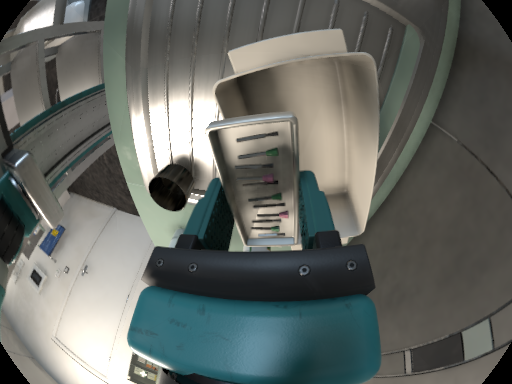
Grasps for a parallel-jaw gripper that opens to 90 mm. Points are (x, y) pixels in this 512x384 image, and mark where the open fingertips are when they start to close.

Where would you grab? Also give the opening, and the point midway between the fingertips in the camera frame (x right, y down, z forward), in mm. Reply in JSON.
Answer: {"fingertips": [[161, 162], [198, 188]], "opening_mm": 89, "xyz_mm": [-144, -30, 314]}

